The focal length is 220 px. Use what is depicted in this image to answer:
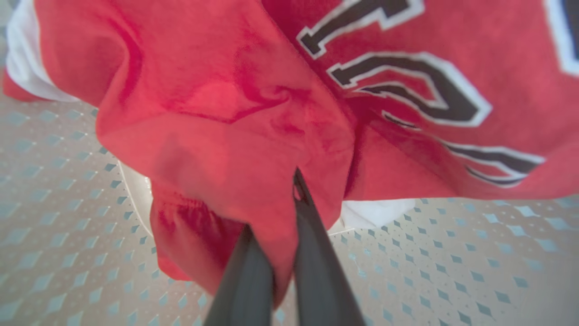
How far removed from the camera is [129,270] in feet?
0.442

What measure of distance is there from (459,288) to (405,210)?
6.6cm

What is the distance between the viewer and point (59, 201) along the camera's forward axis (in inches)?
4.29

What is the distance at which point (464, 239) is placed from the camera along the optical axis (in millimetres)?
147

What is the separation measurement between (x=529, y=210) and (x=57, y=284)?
25.5 cm

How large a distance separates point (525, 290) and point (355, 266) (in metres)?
0.094

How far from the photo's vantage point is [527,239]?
120mm

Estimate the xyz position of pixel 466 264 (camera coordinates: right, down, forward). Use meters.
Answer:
(0.111, 0.068, 0.135)

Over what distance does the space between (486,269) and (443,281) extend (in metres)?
0.025

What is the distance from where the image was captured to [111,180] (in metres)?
0.142

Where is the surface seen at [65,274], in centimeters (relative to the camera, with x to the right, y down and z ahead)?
(-11.2, 5.8, 10.2)

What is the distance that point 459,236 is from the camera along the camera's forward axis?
5.90 inches

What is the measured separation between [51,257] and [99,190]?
0.145 ft

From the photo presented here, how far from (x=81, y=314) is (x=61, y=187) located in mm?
66

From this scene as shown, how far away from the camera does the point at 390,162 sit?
13.2 centimetres

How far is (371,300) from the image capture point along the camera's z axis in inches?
5.32

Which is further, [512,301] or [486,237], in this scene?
[486,237]

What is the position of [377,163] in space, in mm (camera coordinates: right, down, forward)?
(53, 4, 136)

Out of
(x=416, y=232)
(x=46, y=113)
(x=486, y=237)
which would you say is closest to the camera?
(x=46, y=113)

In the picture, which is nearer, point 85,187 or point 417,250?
point 85,187

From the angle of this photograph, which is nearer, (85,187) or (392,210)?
(85,187)

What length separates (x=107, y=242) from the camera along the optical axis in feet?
0.423

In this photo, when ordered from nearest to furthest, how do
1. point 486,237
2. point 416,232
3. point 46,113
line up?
point 46,113
point 486,237
point 416,232
